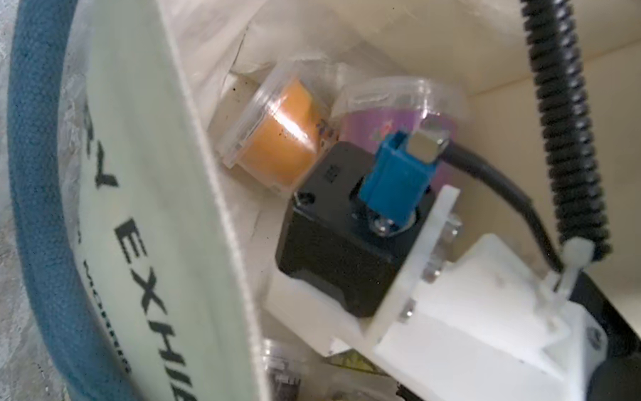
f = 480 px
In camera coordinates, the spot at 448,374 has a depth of 116 millimeters.
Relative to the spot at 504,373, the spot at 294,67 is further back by 157 millimeters.
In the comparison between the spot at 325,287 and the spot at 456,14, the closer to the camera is the spot at 325,287.
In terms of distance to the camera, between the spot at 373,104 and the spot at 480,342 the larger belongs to the spot at 373,104.
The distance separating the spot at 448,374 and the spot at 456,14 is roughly 168 millimeters.
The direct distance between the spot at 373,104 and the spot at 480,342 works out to 152 millimeters.
